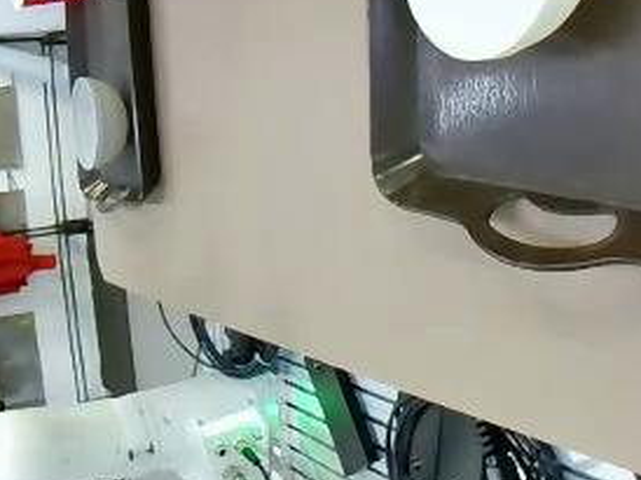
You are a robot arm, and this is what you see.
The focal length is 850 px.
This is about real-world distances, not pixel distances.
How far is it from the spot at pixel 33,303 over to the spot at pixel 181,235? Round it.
roughly 380 cm
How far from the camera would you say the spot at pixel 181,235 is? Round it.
roughly 93 cm
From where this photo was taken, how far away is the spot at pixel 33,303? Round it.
roughly 445 cm
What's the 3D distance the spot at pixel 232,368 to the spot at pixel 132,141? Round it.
roughly 34 cm
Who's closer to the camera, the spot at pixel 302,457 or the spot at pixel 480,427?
the spot at pixel 480,427
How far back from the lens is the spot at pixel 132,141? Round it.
roughly 99 cm
